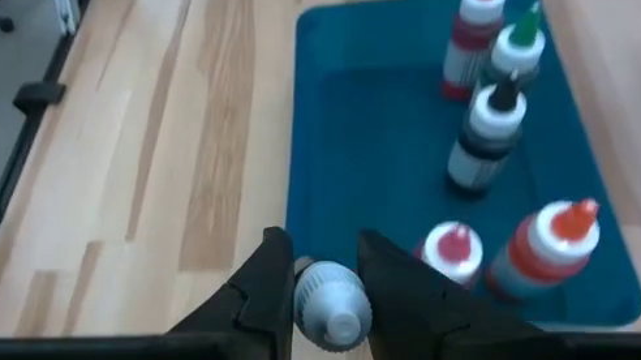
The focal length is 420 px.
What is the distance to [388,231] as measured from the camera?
324mm

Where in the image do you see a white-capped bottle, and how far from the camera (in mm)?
(331, 307), 87 mm

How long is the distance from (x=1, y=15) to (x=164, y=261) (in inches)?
90.49

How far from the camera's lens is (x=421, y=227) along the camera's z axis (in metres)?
0.323

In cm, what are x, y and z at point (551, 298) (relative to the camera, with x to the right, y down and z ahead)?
(15.0, 7.7, 29.0)

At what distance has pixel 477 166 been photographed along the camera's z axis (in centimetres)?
28.2

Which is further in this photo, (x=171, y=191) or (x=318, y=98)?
(x=318, y=98)

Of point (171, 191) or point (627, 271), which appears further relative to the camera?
point (171, 191)

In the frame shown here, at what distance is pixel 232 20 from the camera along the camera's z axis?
45.7cm

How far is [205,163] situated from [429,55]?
224 mm

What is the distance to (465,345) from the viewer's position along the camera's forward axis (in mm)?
56

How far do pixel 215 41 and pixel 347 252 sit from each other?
0.899 ft

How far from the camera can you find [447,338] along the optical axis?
0.060 meters

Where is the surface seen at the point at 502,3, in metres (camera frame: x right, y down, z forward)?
(0.120, -0.117, 0.287)

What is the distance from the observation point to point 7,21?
1.879m

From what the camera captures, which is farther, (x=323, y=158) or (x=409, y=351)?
(x=323, y=158)

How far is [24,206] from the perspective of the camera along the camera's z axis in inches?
14.71

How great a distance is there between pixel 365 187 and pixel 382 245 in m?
0.249
